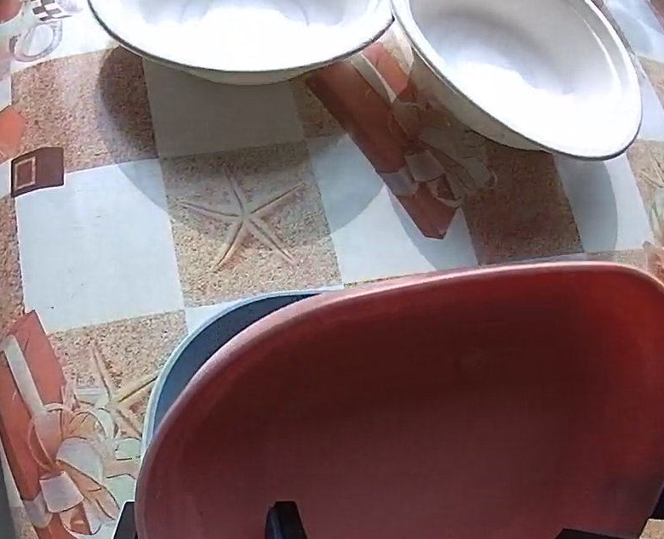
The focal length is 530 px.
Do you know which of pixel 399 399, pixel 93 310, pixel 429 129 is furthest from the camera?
pixel 429 129

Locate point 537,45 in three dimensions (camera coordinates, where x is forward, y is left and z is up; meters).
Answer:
(0.261, -0.120, 0.129)

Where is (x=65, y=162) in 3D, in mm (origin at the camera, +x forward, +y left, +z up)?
(191, 104, 48)

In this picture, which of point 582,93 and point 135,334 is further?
point 582,93

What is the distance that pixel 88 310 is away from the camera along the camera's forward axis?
17.7 cm

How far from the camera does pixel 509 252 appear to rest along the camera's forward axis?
22.3cm

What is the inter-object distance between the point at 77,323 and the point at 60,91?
0.106 metres

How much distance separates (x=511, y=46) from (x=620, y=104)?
7.0cm

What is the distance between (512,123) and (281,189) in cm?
9.5

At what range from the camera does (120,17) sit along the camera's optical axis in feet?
0.582

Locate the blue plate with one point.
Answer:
[223, 338]

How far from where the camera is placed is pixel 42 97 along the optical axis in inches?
7.76

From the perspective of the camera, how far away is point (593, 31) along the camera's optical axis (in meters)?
0.228

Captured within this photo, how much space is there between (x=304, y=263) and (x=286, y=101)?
7.4cm

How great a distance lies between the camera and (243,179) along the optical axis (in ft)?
0.677

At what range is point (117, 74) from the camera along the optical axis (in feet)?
0.683

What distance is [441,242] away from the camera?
0.217m

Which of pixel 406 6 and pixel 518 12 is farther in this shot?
pixel 518 12
